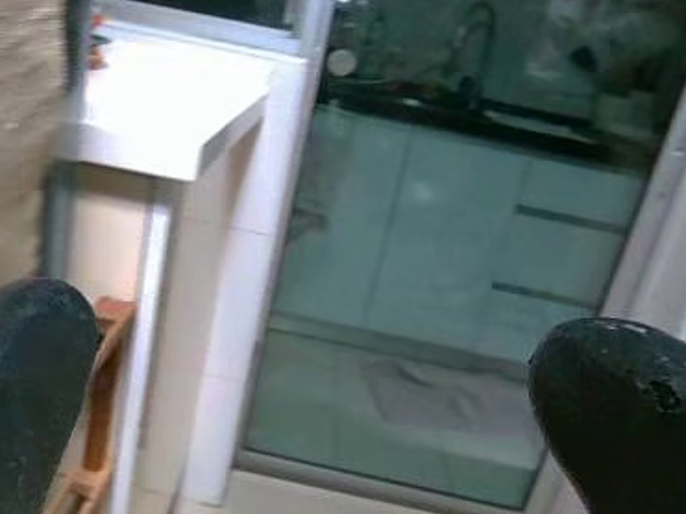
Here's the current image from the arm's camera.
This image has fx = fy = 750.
From this vantage point, how far off is point x=296, y=76? Reply in plain English. I'd estimate 1125 mm.
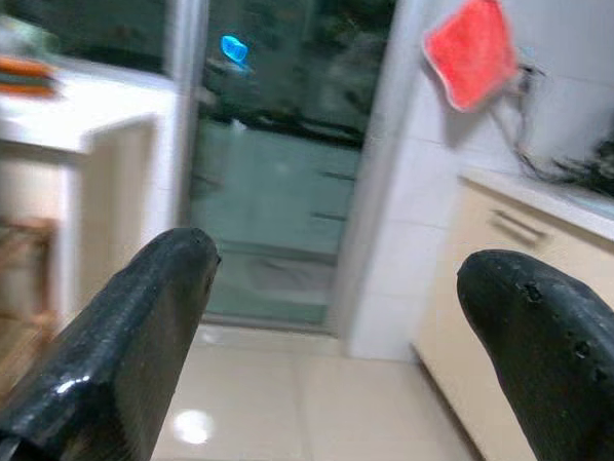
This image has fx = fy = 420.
From this vantage point, how far off is the red cloth at pixel x=472, y=48? Reply in plain English. I'd estimate 1109 mm.
